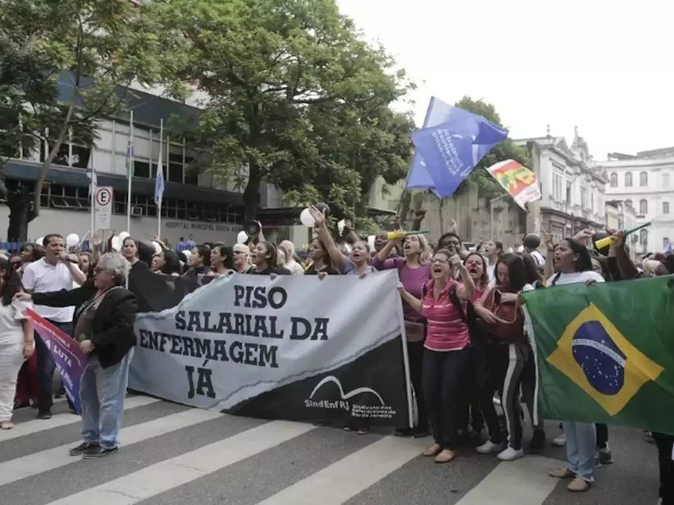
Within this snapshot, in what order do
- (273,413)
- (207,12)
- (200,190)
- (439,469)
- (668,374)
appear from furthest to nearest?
1. (200,190)
2. (207,12)
3. (273,413)
4. (439,469)
5. (668,374)

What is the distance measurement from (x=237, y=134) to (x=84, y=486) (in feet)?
80.8

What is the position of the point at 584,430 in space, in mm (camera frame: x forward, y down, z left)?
(4916, 1267, -1761)

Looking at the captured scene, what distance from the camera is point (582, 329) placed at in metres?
4.83

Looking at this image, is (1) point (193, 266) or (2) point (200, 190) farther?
(2) point (200, 190)

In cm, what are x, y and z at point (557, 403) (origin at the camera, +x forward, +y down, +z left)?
(494, 108, -158)

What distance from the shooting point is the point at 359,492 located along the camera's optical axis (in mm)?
4877

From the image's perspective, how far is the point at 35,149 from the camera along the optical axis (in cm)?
2169

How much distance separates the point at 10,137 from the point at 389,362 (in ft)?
57.7

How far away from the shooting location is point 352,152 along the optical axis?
30.0 metres

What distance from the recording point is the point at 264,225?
35.7 meters

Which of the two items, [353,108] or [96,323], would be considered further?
[353,108]

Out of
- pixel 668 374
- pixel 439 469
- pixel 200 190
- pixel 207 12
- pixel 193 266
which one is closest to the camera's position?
pixel 668 374

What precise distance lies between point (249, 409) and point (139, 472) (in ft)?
5.90

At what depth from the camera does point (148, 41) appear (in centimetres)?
1944

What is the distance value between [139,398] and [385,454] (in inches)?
132

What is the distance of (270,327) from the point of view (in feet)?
22.7

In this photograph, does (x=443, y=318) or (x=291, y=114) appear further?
(x=291, y=114)

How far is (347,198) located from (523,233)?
33.7 meters

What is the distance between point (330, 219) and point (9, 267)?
72.4 feet

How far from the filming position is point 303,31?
2785 centimetres

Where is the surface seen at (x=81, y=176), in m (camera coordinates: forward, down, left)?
(27.95, -3.03, 10.24)

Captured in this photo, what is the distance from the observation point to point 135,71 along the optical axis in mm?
19772
